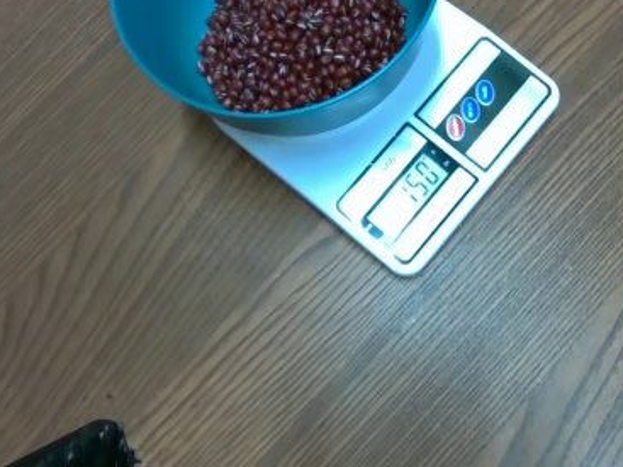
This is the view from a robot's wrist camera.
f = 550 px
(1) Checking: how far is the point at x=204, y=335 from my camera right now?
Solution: 34.8 cm
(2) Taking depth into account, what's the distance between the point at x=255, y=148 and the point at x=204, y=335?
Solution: 11.8 cm
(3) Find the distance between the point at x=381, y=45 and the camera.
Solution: 31.0 cm
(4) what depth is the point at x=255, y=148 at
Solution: 34.7 cm
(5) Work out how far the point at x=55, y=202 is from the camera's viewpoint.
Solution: 39.6 cm
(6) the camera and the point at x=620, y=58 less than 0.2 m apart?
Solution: no
